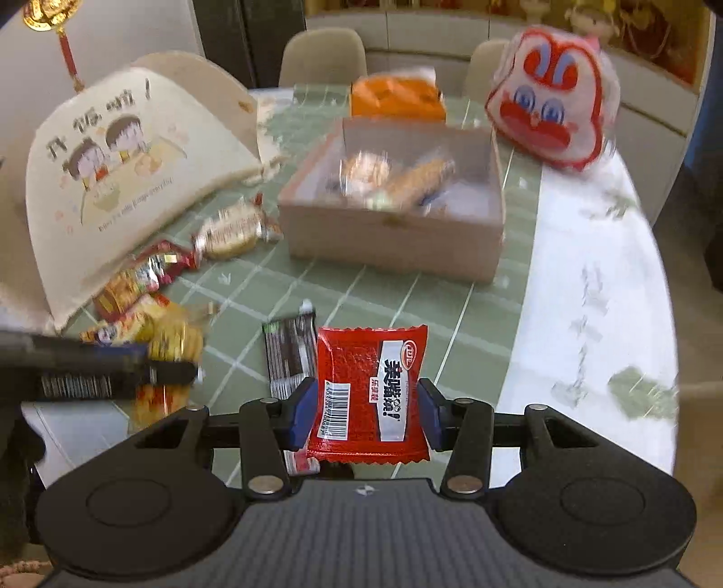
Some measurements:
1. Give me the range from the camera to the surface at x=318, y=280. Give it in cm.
31.1
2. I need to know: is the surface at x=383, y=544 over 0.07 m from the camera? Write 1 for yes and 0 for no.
0
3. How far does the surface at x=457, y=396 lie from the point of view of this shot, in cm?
23.2
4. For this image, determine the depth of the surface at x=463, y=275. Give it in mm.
294
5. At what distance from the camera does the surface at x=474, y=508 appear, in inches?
1.9
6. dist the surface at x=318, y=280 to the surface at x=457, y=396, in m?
0.162
